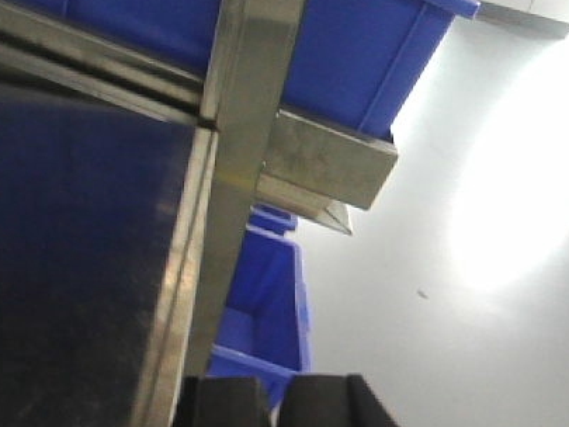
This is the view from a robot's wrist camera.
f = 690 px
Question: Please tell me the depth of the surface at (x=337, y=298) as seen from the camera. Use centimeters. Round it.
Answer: It's roughly 191 cm from the lens.

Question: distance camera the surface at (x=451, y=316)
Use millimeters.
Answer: Close to 1968 mm.

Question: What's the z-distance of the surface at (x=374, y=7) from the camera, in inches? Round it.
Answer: About 26 in.

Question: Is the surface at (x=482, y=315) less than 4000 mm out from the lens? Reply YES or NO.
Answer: YES

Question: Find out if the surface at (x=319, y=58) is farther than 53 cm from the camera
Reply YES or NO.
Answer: YES

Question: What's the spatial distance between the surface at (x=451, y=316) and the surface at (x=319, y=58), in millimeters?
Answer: I'd say 1420 mm.

